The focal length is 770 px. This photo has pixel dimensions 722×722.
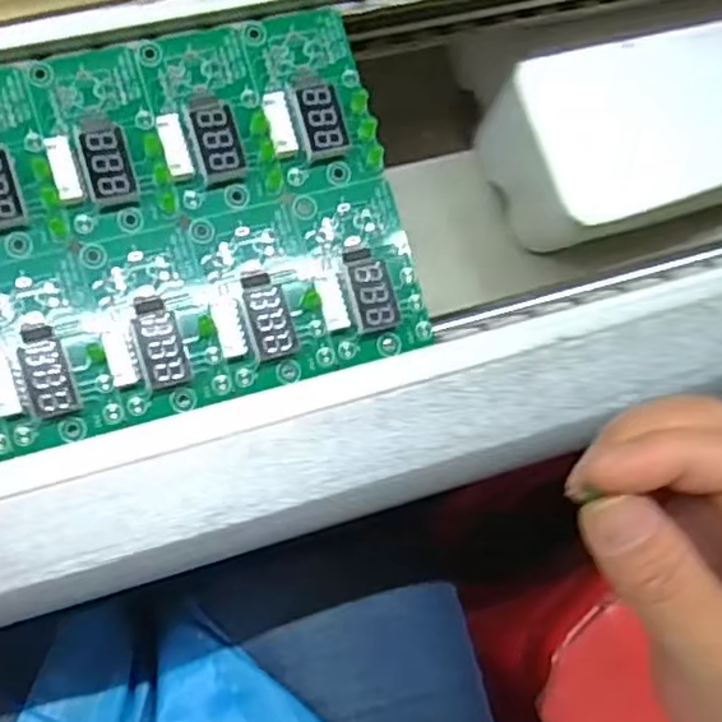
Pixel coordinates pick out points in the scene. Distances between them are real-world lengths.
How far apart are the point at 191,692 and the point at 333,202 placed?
0.28 meters

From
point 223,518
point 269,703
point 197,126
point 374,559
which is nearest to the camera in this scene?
point 223,518

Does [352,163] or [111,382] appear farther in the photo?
[352,163]

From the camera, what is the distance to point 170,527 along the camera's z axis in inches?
9.16

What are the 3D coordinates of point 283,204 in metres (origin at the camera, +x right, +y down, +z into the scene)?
(-0.027, -0.052, 0.274)

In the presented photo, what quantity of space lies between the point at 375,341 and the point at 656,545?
0.12 metres

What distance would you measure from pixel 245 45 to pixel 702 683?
246 mm

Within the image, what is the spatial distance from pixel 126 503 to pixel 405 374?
100 mm

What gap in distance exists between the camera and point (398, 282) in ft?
0.91

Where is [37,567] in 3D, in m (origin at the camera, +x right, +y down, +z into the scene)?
(-0.098, 0.062, 0.221)

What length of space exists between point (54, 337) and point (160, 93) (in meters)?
0.09

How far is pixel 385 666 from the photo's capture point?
0.40 meters

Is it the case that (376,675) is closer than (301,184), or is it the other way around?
(301,184)

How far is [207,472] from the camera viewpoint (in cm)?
23.9

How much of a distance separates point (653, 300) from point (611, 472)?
0.379 ft

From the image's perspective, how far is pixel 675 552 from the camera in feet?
0.64

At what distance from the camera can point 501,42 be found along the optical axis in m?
0.38

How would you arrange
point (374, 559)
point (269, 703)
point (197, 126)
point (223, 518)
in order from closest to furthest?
point (223, 518) → point (197, 126) → point (269, 703) → point (374, 559)

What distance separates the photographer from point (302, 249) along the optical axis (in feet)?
0.89

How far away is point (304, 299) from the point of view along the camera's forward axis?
26.7cm

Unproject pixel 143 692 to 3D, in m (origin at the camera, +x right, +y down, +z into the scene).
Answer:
(-0.123, 0.187, 0.406)

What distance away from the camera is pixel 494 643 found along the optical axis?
634 mm

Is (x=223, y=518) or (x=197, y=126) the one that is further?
(x=197, y=126)
